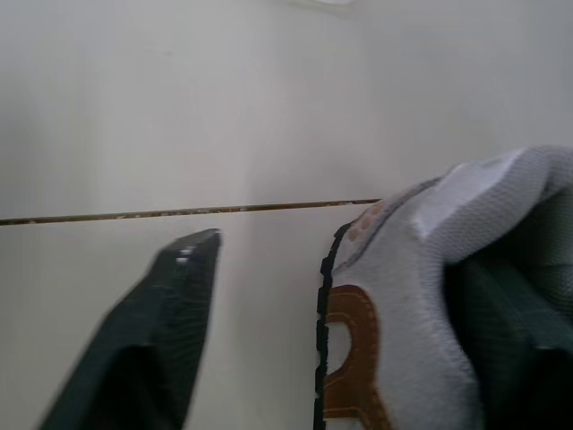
farther from camera: point 197,217 than point 508,313? Answer yes or no.
Yes.
Looking at this photo, what's the depth of point 157,265?
7.6 cm.
Which is further into the scene, point 414,261 or point 91,253?
Point 91,253.
Estimate the camera's range to point 511,158.
6.6 cm.
Can you tell how far point 62,127 is from the camera?
11.8 cm.
